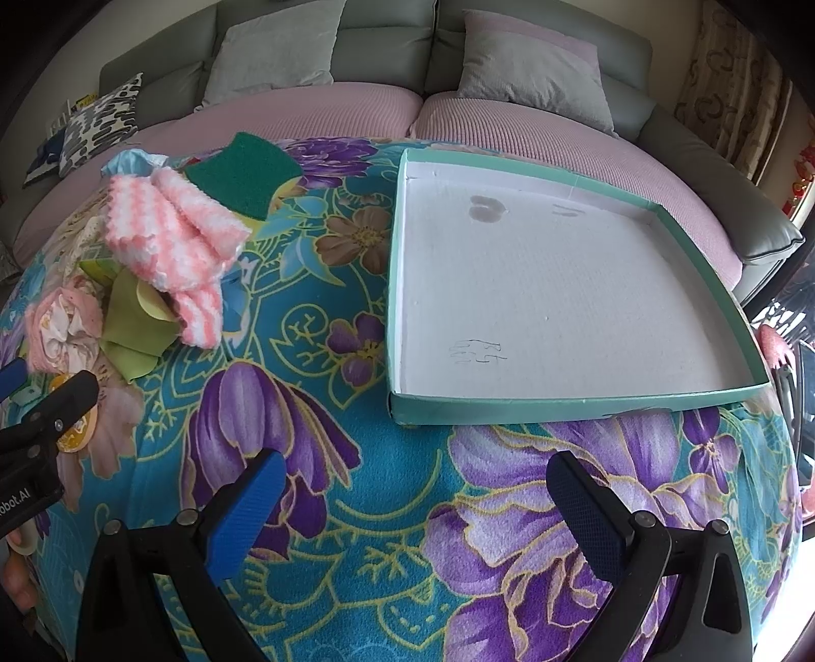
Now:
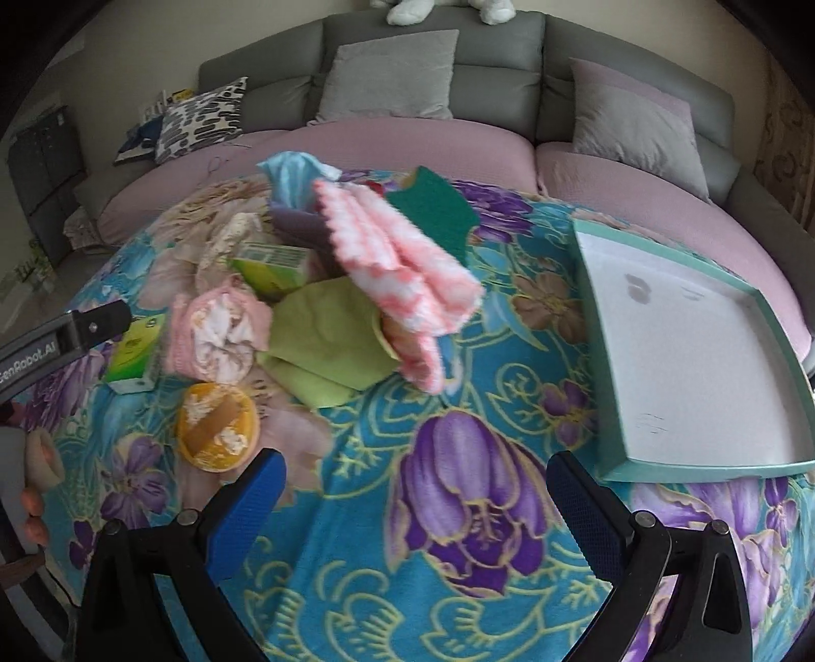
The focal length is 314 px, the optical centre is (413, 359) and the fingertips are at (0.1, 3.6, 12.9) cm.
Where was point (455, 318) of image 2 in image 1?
[217, 269]
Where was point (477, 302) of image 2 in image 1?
[239, 249]
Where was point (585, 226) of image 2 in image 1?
[426, 155]
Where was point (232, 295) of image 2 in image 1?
[64, 294]
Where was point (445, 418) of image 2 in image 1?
[228, 371]
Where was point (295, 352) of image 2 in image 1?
[118, 333]
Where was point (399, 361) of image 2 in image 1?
[172, 321]
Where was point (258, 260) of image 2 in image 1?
[92, 258]
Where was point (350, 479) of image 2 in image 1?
[155, 441]
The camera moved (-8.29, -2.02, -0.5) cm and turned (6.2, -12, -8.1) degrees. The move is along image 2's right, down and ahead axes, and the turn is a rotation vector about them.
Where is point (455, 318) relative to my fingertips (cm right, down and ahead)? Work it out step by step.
Match in image 1: (217, 269)
Lens distortion: too large to triangulate
Depth ≈ 15.5 cm
Right of the camera = (x − centre x) × depth ÷ focal length = (455 − 413) × 15.5 ÷ 314 = 2.1 cm
Down from the camera = (y − centre y) × depth ÷ focal length = (318 − 359) × 15.5 ÷ 314 = -2.0 cm
Offset = (right, down, depth) − fingertips = (2.1, -2.0, 15.5) − (0.1, 3.6, 12.9) = (2.0, -5.6, 2.6) cm
Between the fingers? no
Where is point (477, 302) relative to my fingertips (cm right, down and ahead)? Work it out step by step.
Match in image 1: (239, 249)
Lens distortion: too large to triangulate
Depth ≈ 15.8 cm
Right of the camera = (x − centre x) × depth ÷ focal length = (477 − 413) × 15.8 ÷ 314 = 3.2 cm
Down from the camera = (y − centre y) × depth ÷ focal length = (302 − 359) × 15.8 ÷ 314 = -2.9 cm
Offset = (right, down, depth) − fingertips = (3.2, -2.9, 15.8) − (0.1, 3.6, 12.9) = (3.1, -6.5, 2.9) cm
Between the fingers? no
